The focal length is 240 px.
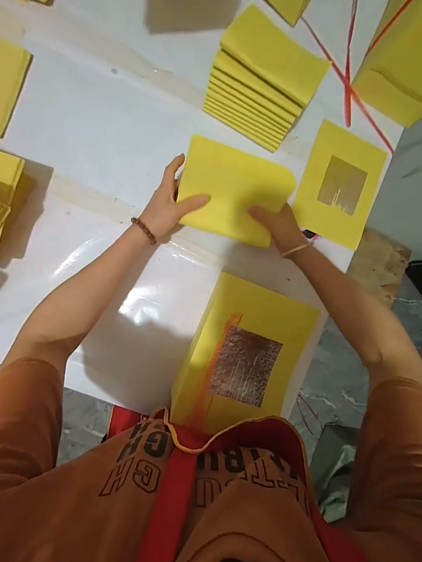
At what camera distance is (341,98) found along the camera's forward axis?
1.638 feet

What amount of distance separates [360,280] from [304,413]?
0.884m

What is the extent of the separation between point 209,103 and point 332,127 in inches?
10.14

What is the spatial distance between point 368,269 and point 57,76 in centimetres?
160.1

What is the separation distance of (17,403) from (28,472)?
0.058 metres

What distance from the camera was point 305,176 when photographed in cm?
48.3

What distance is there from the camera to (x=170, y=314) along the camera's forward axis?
45.4 centimetres

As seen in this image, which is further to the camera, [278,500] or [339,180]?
[339,180]

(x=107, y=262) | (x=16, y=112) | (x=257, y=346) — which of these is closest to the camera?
(x=107, y=262)

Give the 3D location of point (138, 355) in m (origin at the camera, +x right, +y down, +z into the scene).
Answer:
(-0.139, 0.142, 0.452)

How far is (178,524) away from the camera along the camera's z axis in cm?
16.1

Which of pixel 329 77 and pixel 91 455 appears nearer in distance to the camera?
pixel 91 455

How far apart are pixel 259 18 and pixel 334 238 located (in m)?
0.379

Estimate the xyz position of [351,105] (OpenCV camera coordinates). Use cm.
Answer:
(29.6, -37.0, 50.0)

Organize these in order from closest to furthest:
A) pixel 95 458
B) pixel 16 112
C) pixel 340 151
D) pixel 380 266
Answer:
pixel 95 458, pixel 16 112, pixel 340 151, pixel 380 266

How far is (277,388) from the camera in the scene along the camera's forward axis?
14.66 inches

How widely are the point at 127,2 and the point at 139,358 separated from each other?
0.666 metres

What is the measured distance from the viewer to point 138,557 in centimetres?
13.9

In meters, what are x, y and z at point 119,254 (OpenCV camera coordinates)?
(-0.128, -0.038, 0.334)

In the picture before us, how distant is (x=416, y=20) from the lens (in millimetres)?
381

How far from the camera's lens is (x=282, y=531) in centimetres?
16.1

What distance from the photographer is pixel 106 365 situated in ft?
1.404

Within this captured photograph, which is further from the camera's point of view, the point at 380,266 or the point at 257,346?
the point at 380,266
